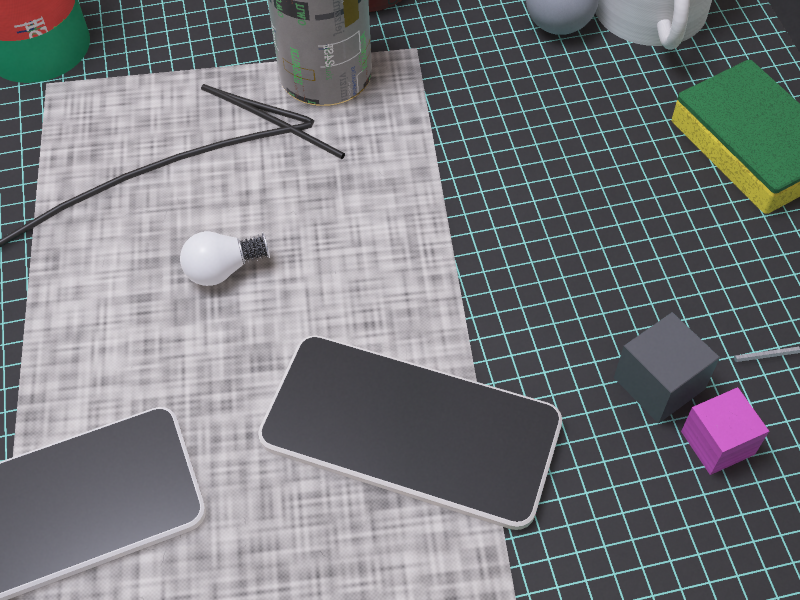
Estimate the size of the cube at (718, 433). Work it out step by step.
Physical size ~ 4.0 cm
Opposite edges: (694, 449), (754, 410)
Size in the image = sqrt((754 - 694)**2 + (449 - 410)**2) = 72 px
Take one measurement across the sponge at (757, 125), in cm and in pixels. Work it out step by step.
Physical size ~ 6.9 cm
Opposite edges: (717, 166), (789, 94)
Size in the image = sqrt((789 - 717)**2 + (166 - 94)**2) = 102 px
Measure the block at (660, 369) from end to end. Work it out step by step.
Physical size ~ 5.1 cm
Opposite edges: (633, 397), (696, 336)
Size in the image = sqrt((696 - 633)**2 + (397 - 336)**2) = 88 px
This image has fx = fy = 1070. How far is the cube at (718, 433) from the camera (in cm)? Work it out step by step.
Depth = focal length * physical size / size in the image = 1070 * 4.0 / 72 = 59.4 cm
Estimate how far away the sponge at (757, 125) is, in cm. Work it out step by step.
Depth = focal length * physical size / size in the image = 1070 * 6.9 / 102 = 72.4 cm
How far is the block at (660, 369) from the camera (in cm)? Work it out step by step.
Depth = focal length * physical size / size in the image = 1070 * 5.1 / 88 = 62.0 cm
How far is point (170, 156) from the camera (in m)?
0.716
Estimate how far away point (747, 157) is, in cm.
67.9
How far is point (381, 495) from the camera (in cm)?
58.5
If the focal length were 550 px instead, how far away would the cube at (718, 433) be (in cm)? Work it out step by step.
Depth = focal length * physical size / size in the image = 550 * 4.0 / 72 = 30.6 cm
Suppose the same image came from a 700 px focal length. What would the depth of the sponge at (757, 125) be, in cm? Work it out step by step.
Depth = focal length * physical size / size in the image = 700 * 6.9 / 102 = 47.4 cm
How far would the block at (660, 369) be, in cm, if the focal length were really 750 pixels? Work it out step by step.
Depth = focal length * physical size / size in the image = 750 * 5.1 / 88 = 43.5 cm
